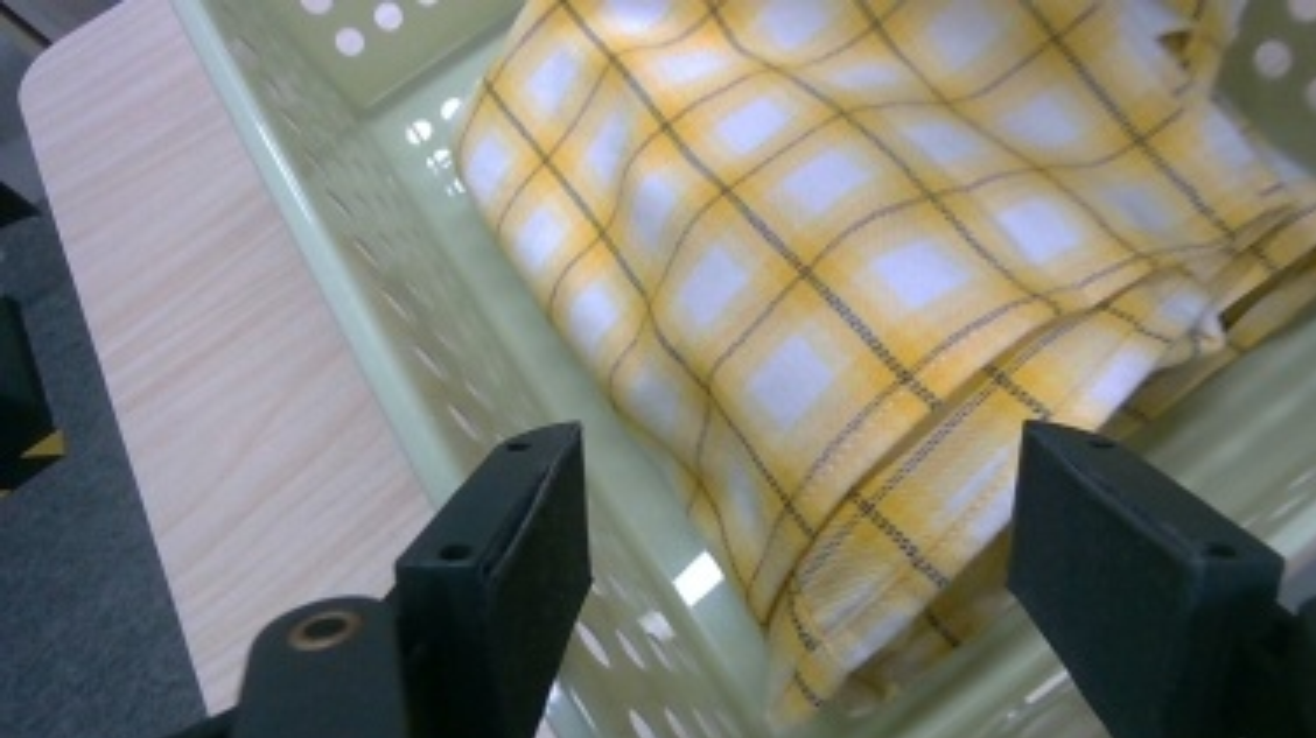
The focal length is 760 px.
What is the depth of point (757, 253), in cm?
14.5
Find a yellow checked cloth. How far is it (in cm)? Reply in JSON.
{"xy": [887, 229], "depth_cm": 13.8}
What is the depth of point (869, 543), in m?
0.123
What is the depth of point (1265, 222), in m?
0.160
